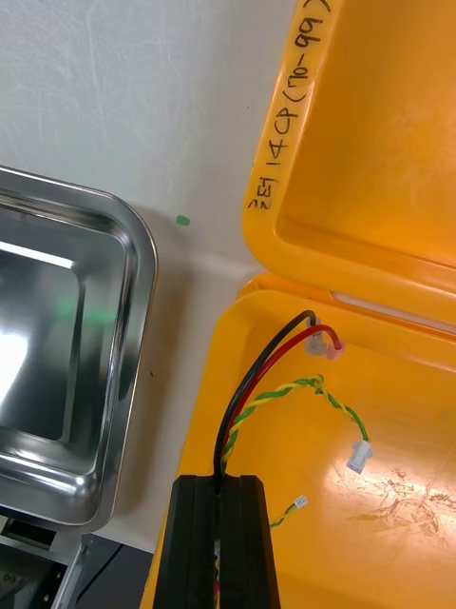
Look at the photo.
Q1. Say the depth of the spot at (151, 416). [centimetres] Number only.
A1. 28.1

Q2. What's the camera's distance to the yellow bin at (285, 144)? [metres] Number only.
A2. 0.150

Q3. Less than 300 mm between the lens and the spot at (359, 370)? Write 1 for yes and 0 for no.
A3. 1

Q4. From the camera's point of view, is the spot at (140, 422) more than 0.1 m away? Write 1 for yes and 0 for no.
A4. 1

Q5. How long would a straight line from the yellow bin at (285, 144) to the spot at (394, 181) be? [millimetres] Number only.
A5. 92

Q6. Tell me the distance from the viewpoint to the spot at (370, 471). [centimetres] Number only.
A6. 26.6

